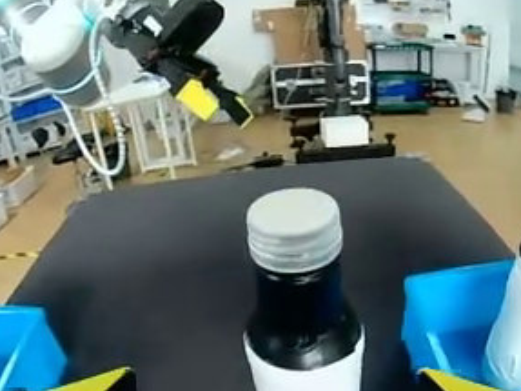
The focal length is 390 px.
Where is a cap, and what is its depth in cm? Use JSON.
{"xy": [291, 224], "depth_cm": 15.2}
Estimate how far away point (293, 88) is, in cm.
348.2
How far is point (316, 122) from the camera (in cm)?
291.6
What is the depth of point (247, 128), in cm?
357.4
